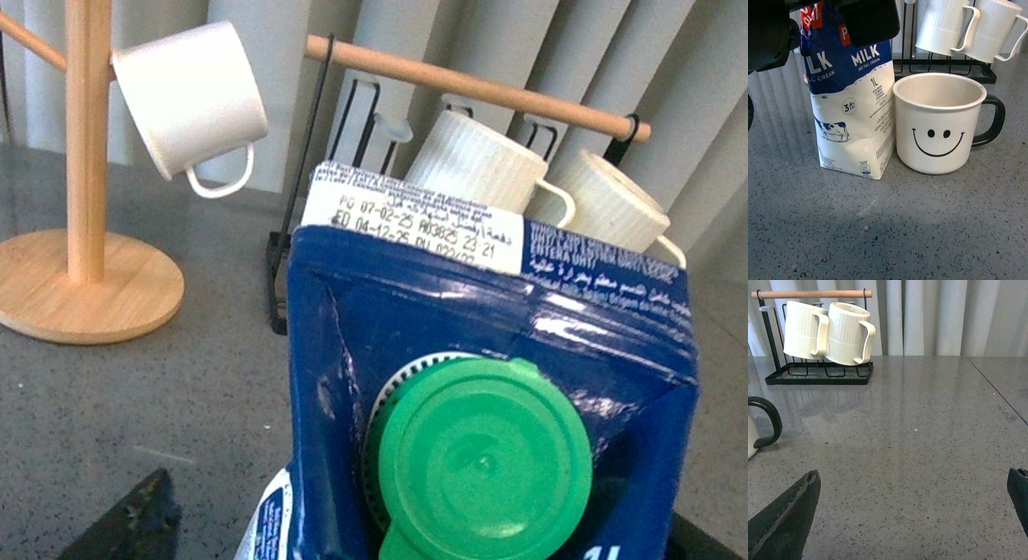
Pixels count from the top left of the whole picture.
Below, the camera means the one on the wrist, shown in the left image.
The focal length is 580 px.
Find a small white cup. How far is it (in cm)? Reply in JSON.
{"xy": [190, 99], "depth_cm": 30.6}
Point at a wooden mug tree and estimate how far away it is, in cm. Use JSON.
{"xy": [74, 219], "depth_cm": 35.3}
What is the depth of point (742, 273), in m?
0.785
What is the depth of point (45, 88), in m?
0.515
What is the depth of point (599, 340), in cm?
8.4
